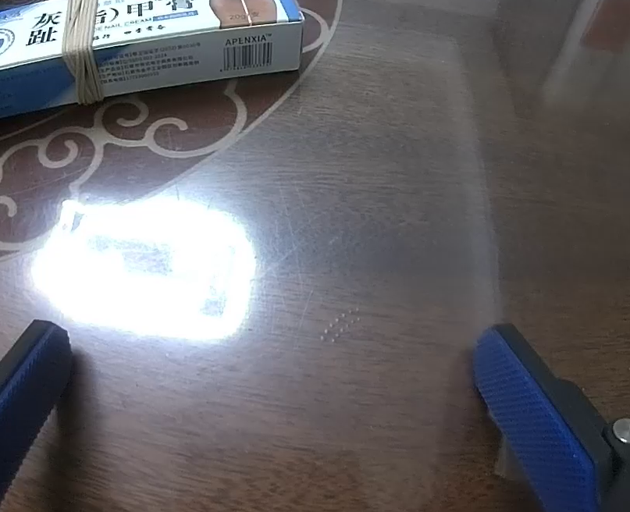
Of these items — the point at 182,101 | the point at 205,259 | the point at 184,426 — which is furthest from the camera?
the point at 182,101

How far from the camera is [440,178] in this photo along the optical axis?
0.480 ft

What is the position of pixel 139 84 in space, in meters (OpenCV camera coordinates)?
(-0.059, -0.057, 0.147)

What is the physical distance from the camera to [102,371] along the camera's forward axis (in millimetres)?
110

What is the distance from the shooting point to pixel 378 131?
0.154 meters

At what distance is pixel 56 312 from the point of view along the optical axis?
0.378ft

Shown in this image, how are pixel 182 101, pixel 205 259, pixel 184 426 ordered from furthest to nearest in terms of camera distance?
pixel 182 101, pixel 205 259, pixel 184 426

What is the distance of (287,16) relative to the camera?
5.70 inches

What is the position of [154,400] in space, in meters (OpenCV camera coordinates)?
(-0.038, 0.036, 0.108)

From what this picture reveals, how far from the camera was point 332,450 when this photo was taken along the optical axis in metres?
0.107

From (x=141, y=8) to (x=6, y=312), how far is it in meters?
0.109

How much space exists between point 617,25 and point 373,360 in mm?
237

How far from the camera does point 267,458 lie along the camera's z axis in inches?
4.13

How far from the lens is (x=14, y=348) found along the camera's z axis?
3.52 inches

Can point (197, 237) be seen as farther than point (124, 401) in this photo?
Yes

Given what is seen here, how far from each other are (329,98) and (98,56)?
7.9 centimetres

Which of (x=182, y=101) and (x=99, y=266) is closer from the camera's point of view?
(x=99, y=266)

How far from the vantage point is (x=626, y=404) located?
0.115 meters

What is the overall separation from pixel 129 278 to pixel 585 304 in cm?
13.2

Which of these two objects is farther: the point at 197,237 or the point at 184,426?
the point at 197,237

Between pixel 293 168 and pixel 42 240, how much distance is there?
0.079 m

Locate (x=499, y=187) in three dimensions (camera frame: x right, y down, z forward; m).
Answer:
(0.060, -0.021, 0.147)

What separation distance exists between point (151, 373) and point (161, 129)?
80mm
